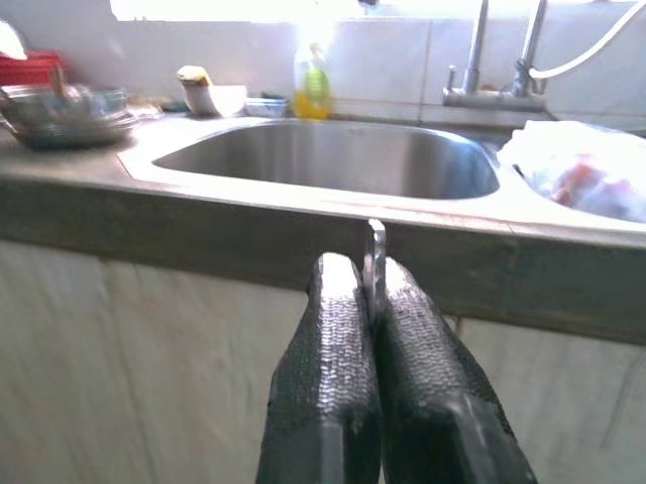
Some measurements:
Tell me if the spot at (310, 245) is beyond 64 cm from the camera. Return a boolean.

false

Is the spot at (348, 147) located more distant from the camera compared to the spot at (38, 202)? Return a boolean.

true

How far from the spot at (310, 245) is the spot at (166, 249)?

It's about 15.1 cm.

